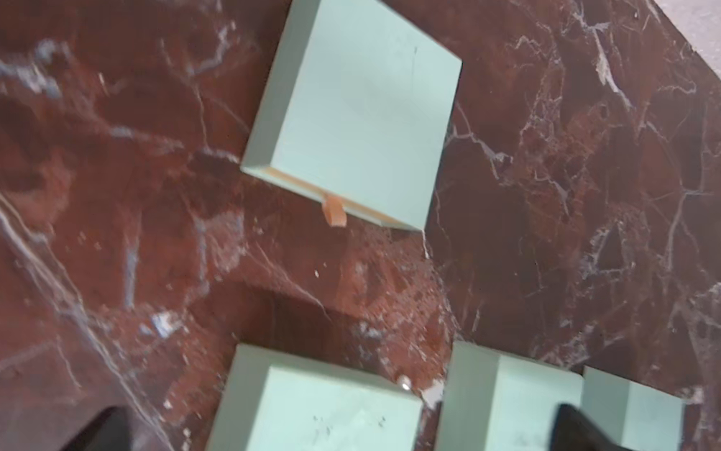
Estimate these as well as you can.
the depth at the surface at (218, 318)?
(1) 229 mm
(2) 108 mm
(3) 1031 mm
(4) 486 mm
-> 1
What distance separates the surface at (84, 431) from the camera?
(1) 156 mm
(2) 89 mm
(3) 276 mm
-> 2
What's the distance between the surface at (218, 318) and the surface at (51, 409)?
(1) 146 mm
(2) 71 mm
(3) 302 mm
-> 2
